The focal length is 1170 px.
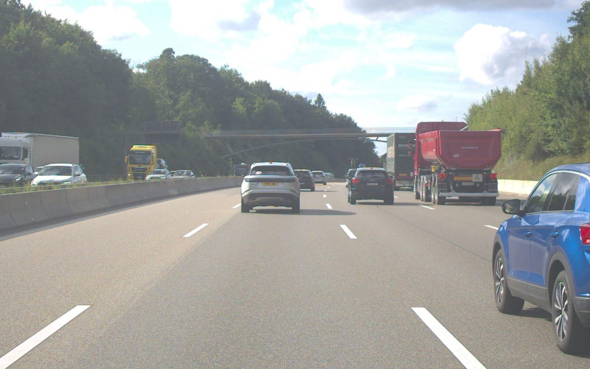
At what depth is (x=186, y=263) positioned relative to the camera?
1779 centimetres

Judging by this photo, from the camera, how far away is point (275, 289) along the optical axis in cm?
1434

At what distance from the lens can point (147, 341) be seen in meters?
10.0

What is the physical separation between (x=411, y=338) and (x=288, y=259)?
8.67 m

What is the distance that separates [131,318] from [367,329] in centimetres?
239

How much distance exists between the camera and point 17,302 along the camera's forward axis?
12775 mm

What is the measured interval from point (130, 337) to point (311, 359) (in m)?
1.86

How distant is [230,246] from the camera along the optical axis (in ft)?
71.1

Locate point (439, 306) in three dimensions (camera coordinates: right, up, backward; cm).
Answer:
(157, -132, -1276)

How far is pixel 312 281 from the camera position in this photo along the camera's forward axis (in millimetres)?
15375

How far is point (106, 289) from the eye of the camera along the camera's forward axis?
46.2ft

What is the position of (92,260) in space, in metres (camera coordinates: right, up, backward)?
(-3.19, -1.19, -18.32)

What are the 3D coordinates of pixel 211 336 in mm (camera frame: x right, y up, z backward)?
(-744, -1338, -10384)

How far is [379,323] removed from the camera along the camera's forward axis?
11.3m

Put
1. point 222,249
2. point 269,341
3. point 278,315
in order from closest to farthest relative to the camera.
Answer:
1. point 269,341
2. point 278,315
3. point 222,249

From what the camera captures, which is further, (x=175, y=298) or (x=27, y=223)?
(x=27, y=223)

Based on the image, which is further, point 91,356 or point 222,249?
point 222,249

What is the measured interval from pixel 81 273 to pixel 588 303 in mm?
9118

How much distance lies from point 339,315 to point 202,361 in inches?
122

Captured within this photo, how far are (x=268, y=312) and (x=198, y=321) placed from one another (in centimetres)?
96

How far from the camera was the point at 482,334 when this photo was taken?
10626 mm

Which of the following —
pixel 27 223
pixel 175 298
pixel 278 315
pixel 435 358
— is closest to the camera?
pixel 435 358

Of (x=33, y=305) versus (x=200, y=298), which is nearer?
(x=33, y=305)
